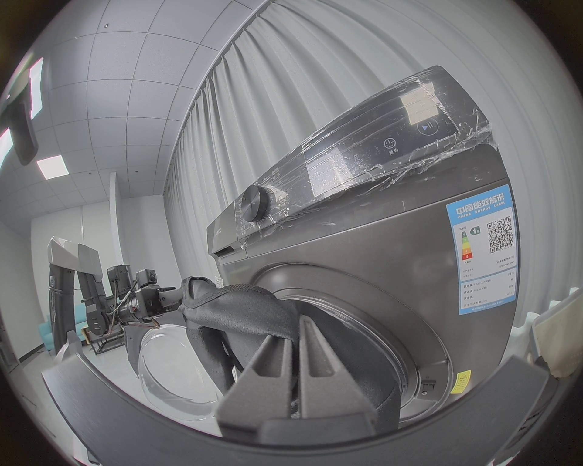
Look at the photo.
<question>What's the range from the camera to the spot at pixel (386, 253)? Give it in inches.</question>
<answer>5.7 in.</answer>
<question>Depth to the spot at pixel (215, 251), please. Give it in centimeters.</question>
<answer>40.1 cm.</answer>
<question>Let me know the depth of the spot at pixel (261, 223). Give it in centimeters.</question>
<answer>24.8 cm.</answer>
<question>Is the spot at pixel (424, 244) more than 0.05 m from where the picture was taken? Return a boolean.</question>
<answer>True</answer>
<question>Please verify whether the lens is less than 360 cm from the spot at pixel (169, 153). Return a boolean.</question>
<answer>True</answer>
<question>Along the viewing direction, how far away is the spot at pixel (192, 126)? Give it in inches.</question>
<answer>65.0 in.</answer>
